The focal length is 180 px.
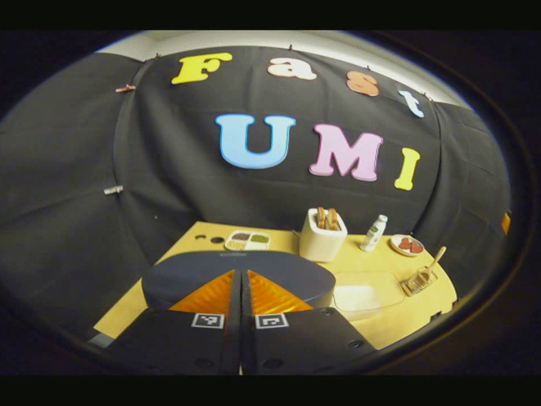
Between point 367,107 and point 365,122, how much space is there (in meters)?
0.092

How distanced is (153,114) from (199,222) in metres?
0.626

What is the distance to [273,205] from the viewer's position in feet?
2.731

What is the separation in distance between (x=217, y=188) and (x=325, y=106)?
63.3cm

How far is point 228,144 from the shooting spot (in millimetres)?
690

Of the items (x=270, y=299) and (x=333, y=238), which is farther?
(x=333, y=238)

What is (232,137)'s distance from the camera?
26.74 inches

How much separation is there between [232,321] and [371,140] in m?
0.912

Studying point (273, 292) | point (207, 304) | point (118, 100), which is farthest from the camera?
point (118, 100)

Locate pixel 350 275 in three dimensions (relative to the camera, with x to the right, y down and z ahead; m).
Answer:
(0.281, 0.271, 0.520)

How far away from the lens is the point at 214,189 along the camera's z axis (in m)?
0.765

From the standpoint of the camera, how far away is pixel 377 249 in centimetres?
67.5

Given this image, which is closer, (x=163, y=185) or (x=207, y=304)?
(x=207, y=304)

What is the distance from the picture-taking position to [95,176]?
0.499 m

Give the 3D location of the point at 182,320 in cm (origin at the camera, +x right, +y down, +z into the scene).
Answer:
(-3.7, 6.1, 5.8)

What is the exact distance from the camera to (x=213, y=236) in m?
0.690

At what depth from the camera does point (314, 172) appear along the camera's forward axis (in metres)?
0.771

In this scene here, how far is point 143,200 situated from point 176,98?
58.2 cm

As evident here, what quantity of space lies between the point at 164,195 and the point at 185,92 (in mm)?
565

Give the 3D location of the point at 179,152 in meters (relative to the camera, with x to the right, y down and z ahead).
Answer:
(-0.381, -0.249, 0.667)

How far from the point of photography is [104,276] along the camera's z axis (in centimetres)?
55.4

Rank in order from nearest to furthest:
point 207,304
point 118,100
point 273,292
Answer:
point 207,304 → point 273,292 → point 118,100

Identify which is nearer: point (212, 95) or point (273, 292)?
point (273, 292)
